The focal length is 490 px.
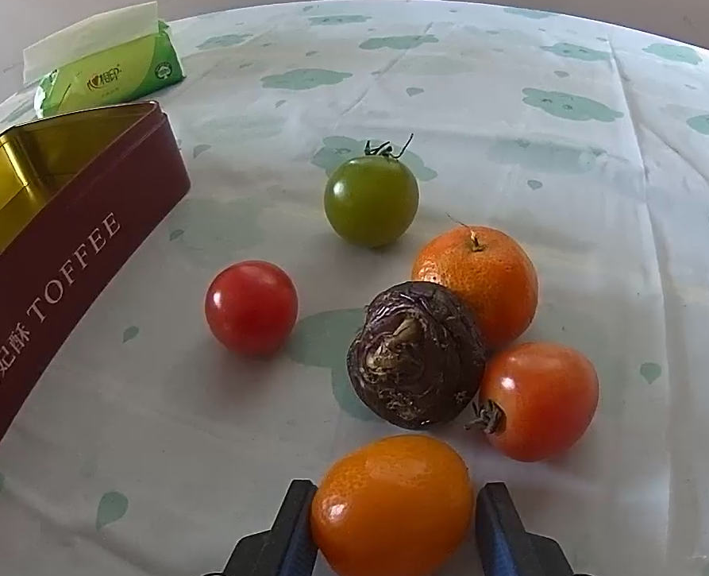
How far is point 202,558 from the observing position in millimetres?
116

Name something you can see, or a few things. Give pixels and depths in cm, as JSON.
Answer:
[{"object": "red tomato", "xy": [251, 307], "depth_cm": 15.0}, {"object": "small orange fruit", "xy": [392, 510], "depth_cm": 9.2}, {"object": "mandarin", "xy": [477, 284], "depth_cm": 13.6}, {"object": "orange-red tomato", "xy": [538, 399], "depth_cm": 11.1}, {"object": "dark brown fruit", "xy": [415, 355], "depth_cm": 11.9}, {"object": "green tomato", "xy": [370, 202], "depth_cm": 17.6}]

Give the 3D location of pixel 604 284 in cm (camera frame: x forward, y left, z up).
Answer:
(16.9, -9.4, 0.4)

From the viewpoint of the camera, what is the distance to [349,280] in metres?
0.184

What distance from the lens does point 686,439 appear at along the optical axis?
0.120m

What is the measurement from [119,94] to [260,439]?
36.5cm

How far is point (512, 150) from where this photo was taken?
0.240m

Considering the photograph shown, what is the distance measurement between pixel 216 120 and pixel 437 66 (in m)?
0.163

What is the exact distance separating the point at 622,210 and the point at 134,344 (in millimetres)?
217

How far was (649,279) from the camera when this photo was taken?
0.551 feet

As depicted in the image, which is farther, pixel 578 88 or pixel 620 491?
pixel 578 88

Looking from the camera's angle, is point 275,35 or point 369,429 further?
point 275,35

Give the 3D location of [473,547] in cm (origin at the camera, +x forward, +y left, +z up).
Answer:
(11.0, -3.0, -6.6)

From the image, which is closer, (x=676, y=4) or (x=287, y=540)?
(x=287, y=540)

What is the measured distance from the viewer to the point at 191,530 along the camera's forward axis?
0.123 meters

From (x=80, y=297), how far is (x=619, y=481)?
217 mm

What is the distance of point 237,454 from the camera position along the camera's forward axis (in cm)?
13.9

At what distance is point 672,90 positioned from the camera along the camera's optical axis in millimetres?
305
